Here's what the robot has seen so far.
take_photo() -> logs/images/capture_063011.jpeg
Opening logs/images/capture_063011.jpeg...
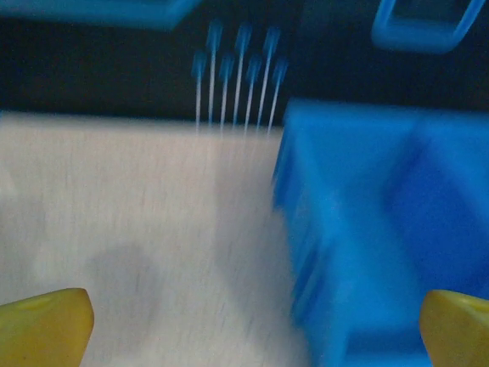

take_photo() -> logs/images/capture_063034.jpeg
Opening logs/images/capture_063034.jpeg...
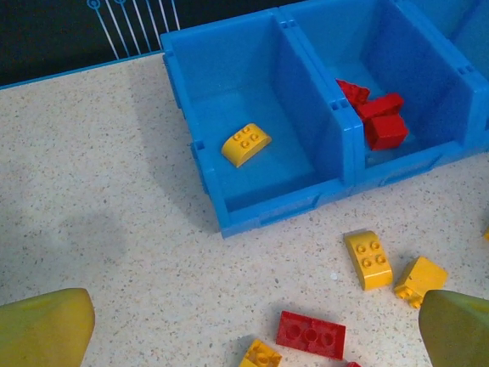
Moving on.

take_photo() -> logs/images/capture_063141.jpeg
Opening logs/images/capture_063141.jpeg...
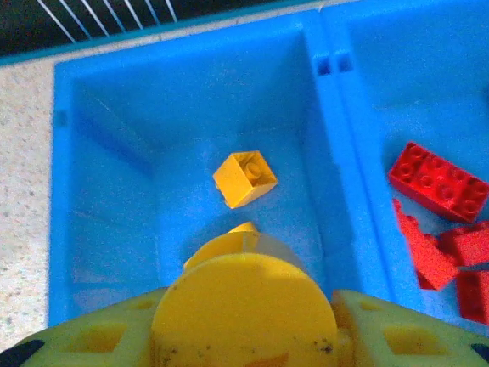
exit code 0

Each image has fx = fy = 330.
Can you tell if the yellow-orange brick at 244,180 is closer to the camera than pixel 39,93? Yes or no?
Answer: yes
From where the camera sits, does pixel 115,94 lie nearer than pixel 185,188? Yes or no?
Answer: yes
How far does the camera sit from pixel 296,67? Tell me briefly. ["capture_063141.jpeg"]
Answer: The camera sees pixel 296,67 at a depth of 7.7 in.
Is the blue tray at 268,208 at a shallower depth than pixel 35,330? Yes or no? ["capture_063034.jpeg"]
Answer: no
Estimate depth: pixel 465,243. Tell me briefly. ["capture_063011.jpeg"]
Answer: From the lens, pixel 465,243 is about 10.7 in away.
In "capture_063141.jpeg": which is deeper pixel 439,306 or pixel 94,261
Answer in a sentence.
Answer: Of pixel 439,306 and pixel 94,261, the one sitting further away is pixel 439,306.
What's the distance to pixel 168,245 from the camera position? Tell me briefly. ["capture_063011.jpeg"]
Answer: The scene depth at pixel 168,245 is 13.1 in.
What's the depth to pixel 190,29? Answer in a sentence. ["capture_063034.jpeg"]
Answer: From where the picture was taken, pixel 190,29 is about 15.8 in away.
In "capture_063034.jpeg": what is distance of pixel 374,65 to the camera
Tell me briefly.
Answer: The camera sees pixel 374,65 at a depth of 19.2 in.
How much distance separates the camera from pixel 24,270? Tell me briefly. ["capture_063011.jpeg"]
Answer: Pixel 24,270 sits 11.7 in from the camera.
